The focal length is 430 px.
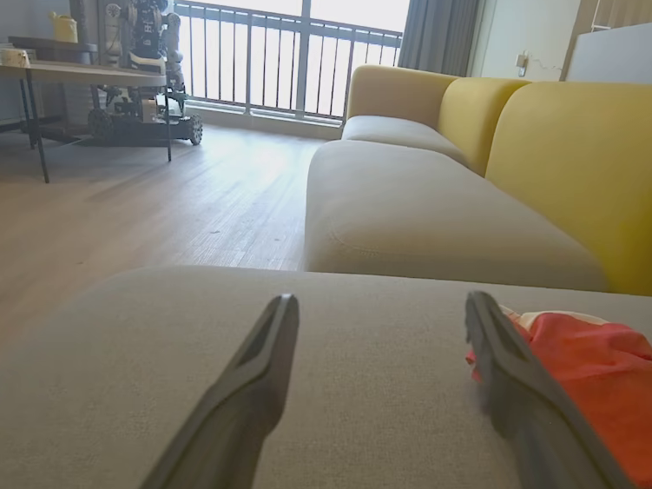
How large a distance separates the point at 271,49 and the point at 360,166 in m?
3.192

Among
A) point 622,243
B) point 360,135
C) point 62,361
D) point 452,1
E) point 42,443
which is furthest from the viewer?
point 452,1

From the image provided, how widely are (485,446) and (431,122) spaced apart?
2881 mm

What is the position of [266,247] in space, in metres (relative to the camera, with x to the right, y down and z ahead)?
(-0.213, 0.014, 1.605)

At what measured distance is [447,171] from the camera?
1331 millimetres

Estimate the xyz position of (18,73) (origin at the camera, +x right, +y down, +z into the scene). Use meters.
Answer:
(-1.241, -0.693, 1.872)

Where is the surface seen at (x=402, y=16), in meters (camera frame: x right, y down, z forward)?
(0.676, -2.011, 3.767)

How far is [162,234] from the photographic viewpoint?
162.0cm

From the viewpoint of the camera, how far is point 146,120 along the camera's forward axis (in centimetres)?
289.2

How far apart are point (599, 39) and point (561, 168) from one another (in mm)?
883

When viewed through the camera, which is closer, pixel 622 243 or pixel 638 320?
pixel 638 320

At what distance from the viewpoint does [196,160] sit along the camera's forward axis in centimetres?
272.9

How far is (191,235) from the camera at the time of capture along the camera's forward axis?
1.630m

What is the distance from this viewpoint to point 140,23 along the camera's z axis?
107.39 inches

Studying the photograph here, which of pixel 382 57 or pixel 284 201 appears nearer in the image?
pixel 284 201

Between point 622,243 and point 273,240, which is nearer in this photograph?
point 622,243

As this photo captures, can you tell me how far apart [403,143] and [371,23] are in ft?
7.737

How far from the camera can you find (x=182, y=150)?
290.1 centimetres

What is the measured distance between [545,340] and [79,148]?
2.891m

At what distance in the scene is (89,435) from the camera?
283 millimetres

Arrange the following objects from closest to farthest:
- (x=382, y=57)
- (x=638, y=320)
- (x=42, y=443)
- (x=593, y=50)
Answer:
(x=42, y=443) < (x=638, y=320) < (x=593, y=50) < (x=382, y=57)

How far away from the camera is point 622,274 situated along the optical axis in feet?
2.527

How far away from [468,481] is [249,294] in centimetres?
29.5
